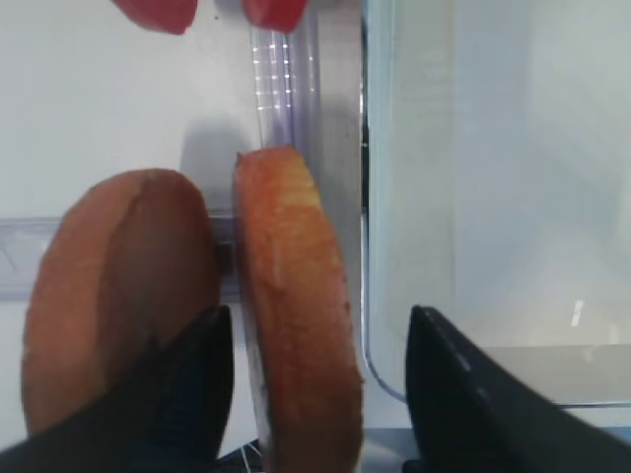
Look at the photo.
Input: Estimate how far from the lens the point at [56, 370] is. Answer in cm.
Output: 9.0 centimetres
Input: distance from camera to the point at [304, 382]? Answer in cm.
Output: 8.3 centimetres
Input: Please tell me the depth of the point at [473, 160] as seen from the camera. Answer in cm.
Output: 17.0 centimetres
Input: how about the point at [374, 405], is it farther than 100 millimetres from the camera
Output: yes
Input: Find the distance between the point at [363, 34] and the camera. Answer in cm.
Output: 15.5 centimetres
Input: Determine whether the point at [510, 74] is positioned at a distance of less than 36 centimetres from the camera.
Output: yes
